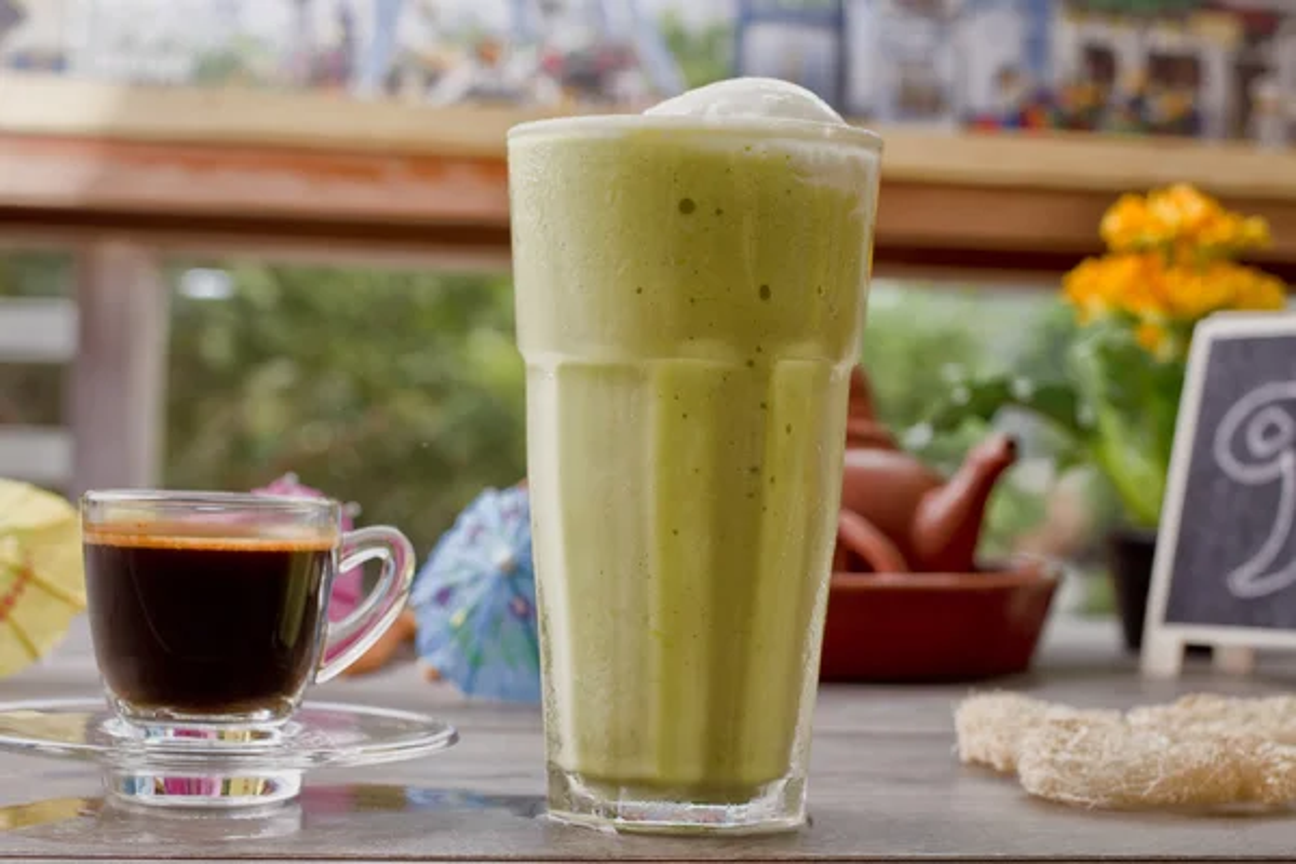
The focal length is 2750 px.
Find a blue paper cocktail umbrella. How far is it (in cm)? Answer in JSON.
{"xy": [482, 601], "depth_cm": 81.5}
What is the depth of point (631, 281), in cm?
60.4
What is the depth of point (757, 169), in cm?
60.2
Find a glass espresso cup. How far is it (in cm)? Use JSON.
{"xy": [225, 603], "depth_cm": 65.0}
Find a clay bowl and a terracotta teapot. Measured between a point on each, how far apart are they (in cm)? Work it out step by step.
Clay bowl: pixel (936, 623), depth ≈ 86.9 cm
Terracotta teapot: pixel (910, 500), depth ≈ 92.6 cm
Offset across the image ≈ 3.8 cm
Depth offset = 92.6 - 86.9 = 5.7 cm
Straight-line distance = √(offset across the image² + depth offset²) = √(3.8² + 5.7²) = 6.9 cm
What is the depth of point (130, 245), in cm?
133.3
